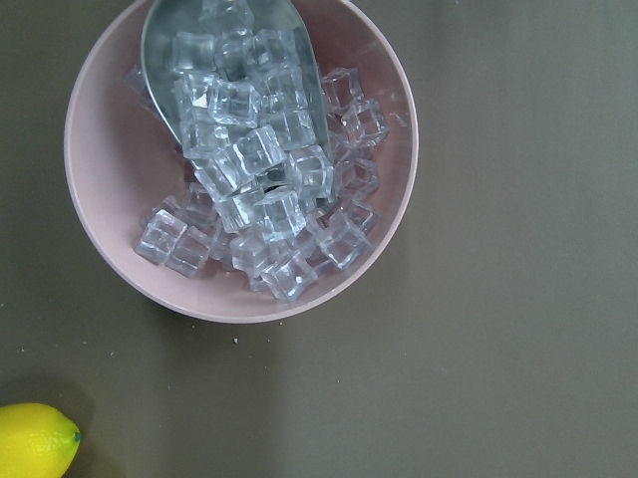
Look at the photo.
Please identify which of pixel 211,125 and pixel 341,374 is nearest the camera.
1. pixel 211,125 2. pixel 341,374
=> 1
Depth of pixel 483,175 from the viewer?
1. 347 mm 2. 731 mm
=> 1
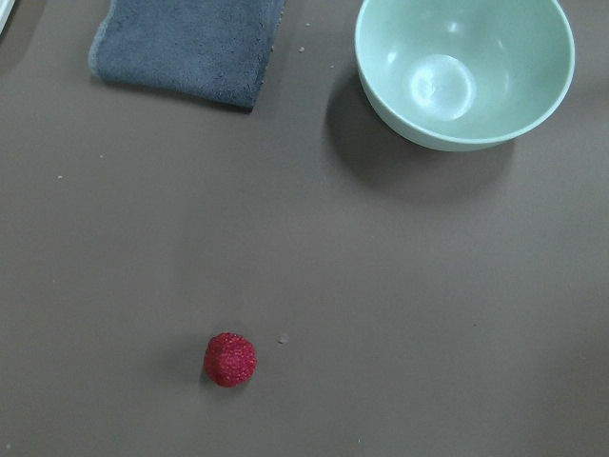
Depth of pixel 146,390 from the viewer?
1. 866 mm 2. 279 mm 3. 594 mm 4. 408 mm
=> 2
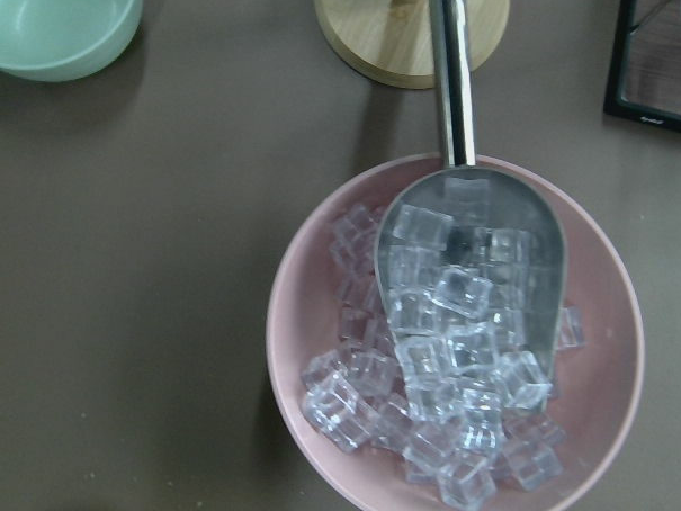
Depth of pixel 603,507 from the viewer?
1. 115 mm 2. 360 mm 3. 638 mm 4. 203 mm
=> 2
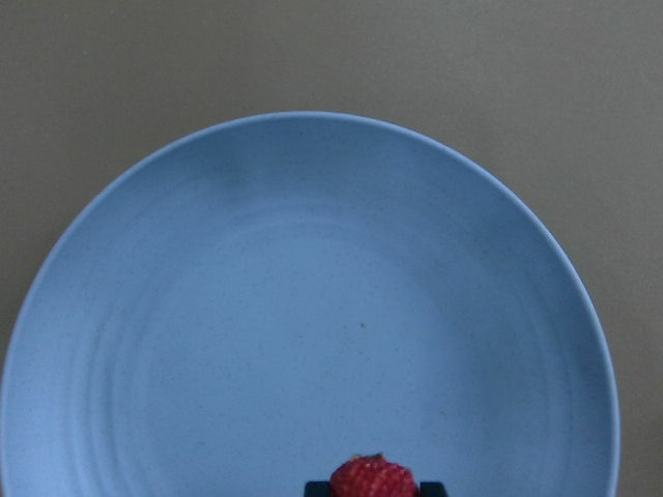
Depth of pixel 192,154 from the viewer?
1. 107 mm 2. 379 mm 3. 714 mm 4. 201 mm
=> 4
